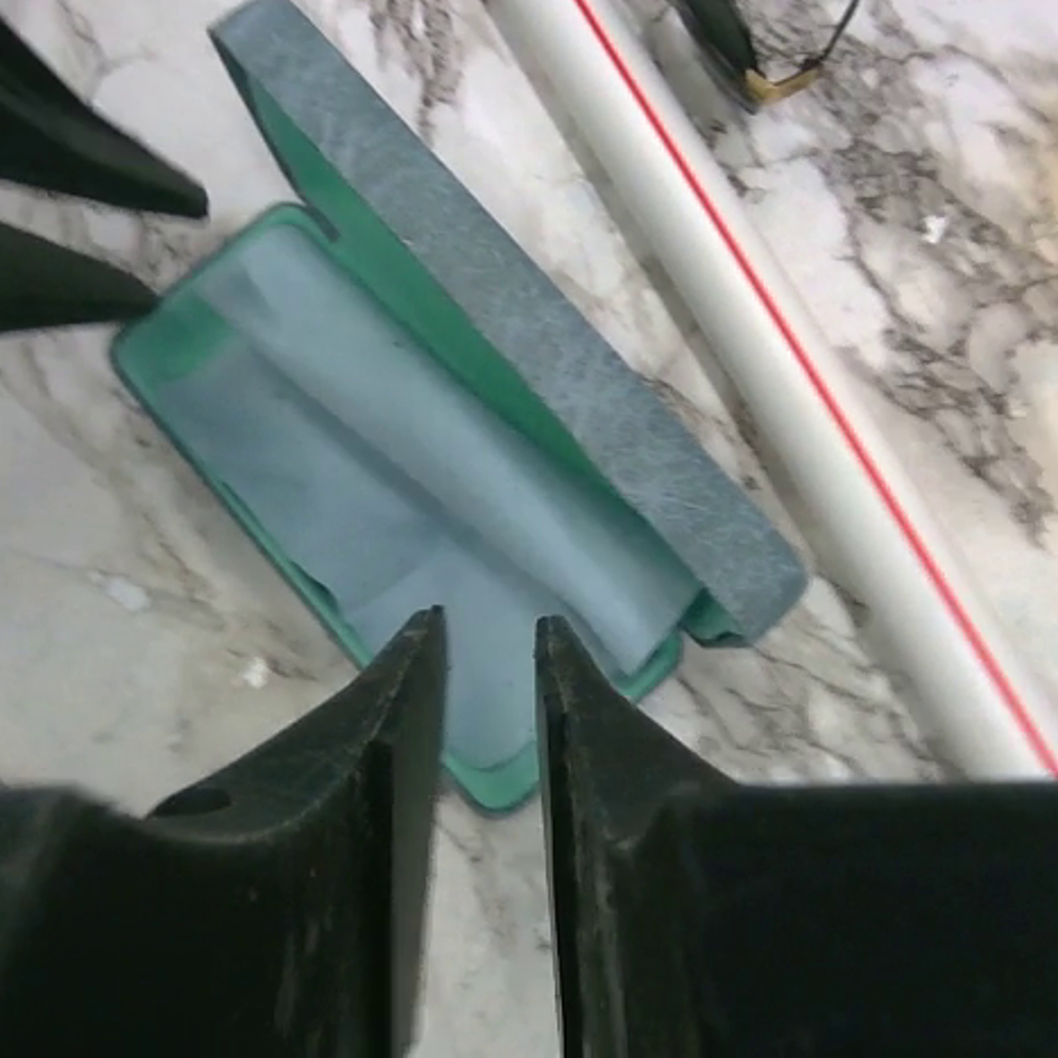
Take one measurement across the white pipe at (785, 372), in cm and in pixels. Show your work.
Physical size: about 2.3 cm
Endpoints: (745, 398), (828, 347)
Size in pixels = sqrt((828 - 745)^2 + (398 - 347)^2) = 97 px
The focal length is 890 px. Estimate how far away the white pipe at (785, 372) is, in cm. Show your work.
Distance from the camera = focal length * physical size / size in pixels = 890 * 2.3 / 97 = 21.1 cm
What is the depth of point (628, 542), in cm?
20.6
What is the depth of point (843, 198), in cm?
24.9
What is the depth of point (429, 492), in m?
0.23
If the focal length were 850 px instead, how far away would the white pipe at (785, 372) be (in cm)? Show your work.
Distance from the camera = focal length * physical size / size in pixels = 850 * 2.3 / 97 = 20.2 cm
